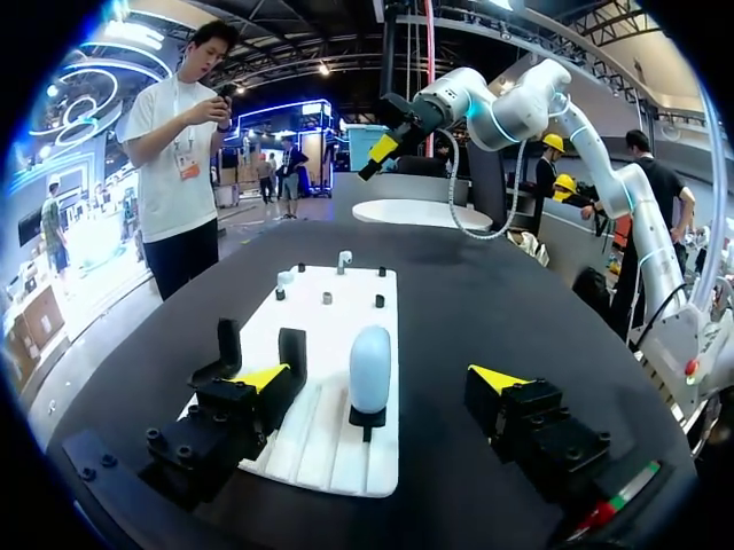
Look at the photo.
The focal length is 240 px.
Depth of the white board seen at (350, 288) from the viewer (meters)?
0.304 m

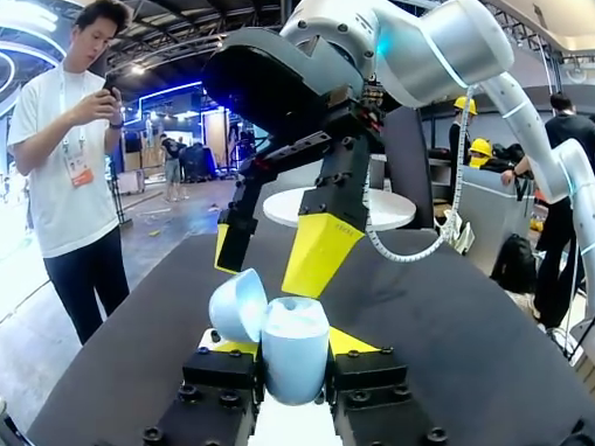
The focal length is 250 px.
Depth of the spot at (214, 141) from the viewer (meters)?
5.871 m

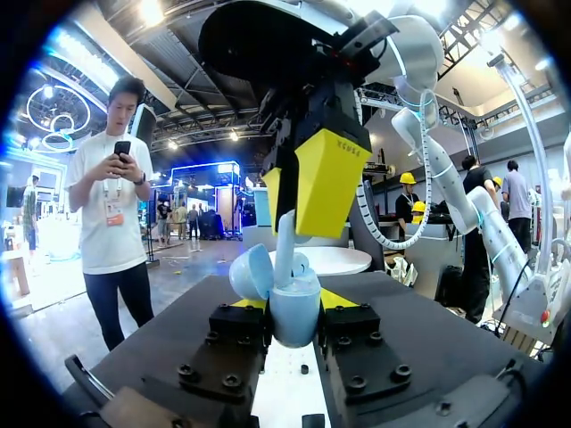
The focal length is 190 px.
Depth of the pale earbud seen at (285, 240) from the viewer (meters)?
0.083 m

